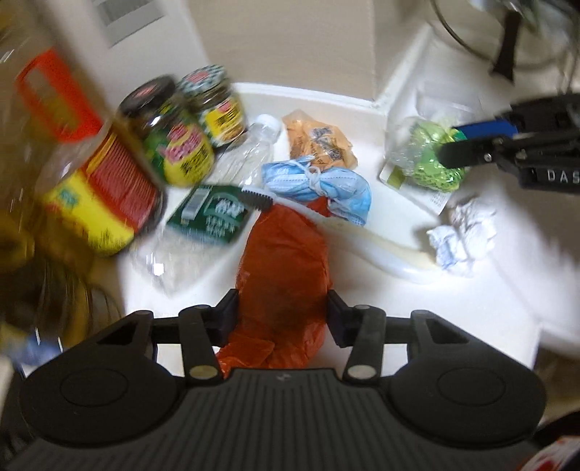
Query: The point at (393,180) to the orange bag at (282,275), how far?
Result: Roughly 0.16m.
Query: Which one is deeper in the image, the orange bag at (282,275) or the point at (450,231)?
Result: The more distant is the point at (450,231).
Query: distance from camera to the point at (352,237)?
Result: Around 0.20m.
Query: Depth estimate for the point at (185,180), please.
Result: 0.28m or so.
Query: Depth reading at the point at (440,233)?
Result: The point at (440,233) sits about 0.18m away.
